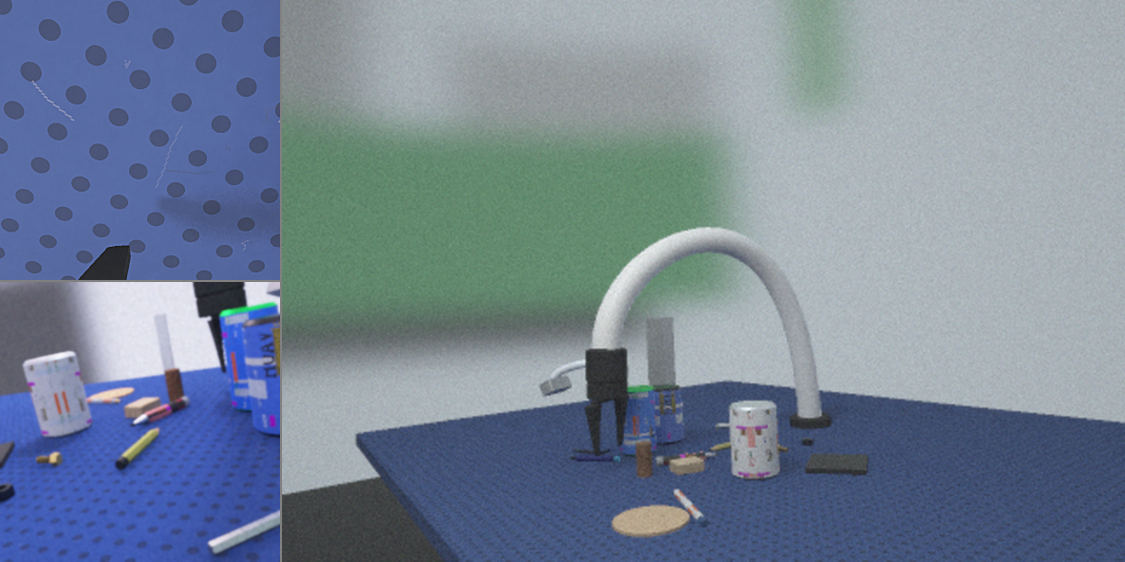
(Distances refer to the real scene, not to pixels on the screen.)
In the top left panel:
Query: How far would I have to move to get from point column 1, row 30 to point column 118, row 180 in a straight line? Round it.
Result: Straight line: 7 centimetres.
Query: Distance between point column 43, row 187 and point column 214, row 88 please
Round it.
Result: They're about 8 centimetres apart.
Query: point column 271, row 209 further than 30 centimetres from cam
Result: No
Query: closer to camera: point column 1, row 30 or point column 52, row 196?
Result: That's point column 1, row 30.
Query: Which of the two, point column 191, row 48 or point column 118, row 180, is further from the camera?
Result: Looks like point column 118, row 180.
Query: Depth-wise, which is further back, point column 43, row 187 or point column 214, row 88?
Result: Point column 43, row 187 is the farther one.
